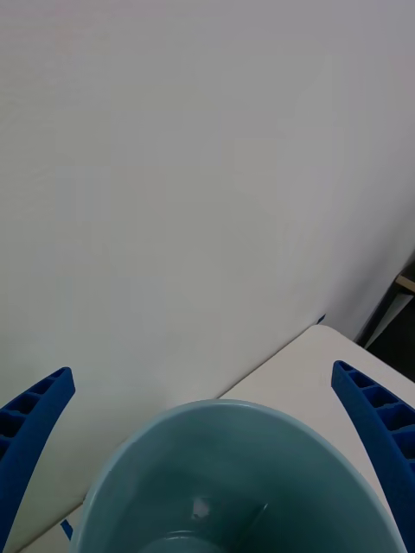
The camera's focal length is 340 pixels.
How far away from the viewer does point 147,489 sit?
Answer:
227 millimeters
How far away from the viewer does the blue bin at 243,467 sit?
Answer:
243 millimeters
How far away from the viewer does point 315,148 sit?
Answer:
325 millimeters
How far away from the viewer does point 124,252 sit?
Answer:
230 millimeters
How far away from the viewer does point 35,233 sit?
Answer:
180 millimeters
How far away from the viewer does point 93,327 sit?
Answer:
248 millimeters
